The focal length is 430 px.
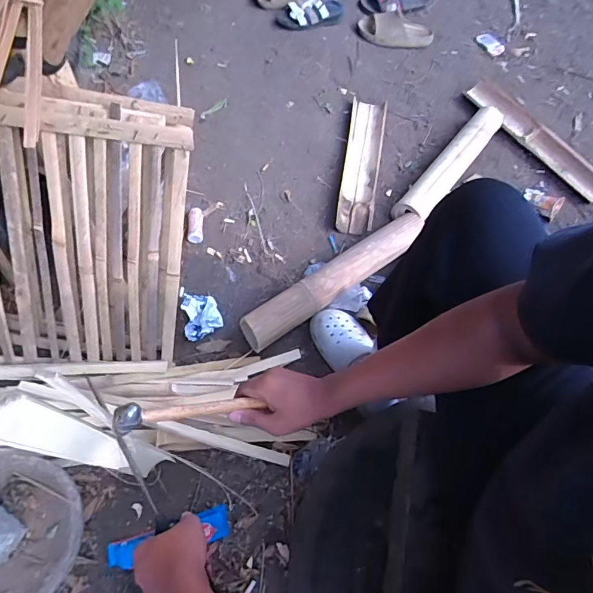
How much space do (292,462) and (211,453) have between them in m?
0.160

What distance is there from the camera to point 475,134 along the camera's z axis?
1232 mm

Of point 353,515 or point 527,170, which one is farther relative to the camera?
point 527,170

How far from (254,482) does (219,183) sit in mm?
747

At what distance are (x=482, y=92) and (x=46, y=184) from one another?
4.124 feet

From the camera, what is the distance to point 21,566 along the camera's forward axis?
707 millimetres

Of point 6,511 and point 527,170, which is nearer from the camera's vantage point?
point 6,511

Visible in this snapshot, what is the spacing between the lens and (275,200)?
115.2cm

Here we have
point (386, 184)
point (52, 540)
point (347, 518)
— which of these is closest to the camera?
point (347, 518)

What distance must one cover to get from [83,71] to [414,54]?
1.047 meters

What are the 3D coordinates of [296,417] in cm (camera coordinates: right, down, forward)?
(0.0, 15.1, 53.6)

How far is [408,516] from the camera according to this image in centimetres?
57.8

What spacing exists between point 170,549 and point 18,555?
16.82 inches

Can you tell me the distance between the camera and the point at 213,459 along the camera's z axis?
0.849 metres

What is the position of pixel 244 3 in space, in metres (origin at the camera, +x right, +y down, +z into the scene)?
(-0.173, -0.979, 1.434)

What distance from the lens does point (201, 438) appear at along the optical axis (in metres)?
0.839

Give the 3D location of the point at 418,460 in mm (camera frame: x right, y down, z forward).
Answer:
(175, 236, 617)

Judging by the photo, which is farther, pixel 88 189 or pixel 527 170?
pixel 527 170

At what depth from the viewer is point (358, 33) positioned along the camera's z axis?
4.783 feet

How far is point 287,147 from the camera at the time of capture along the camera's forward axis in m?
1.215

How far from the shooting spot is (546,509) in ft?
0.978

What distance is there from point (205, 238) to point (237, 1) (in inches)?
36.03

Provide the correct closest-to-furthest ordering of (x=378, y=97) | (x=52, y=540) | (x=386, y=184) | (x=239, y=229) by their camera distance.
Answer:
(x=52, y=540) < (x=239, y=229) < (x=386, y=184) < (x=378, y=97)
